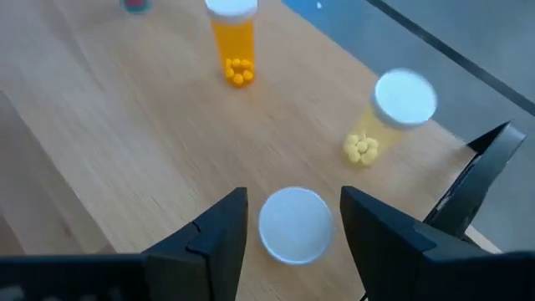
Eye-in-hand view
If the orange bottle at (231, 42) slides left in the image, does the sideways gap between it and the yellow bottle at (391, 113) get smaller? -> no
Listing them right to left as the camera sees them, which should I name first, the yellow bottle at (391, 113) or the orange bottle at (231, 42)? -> the yellow bottle
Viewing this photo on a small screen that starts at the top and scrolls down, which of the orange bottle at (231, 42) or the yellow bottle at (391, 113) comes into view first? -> the orange bottle
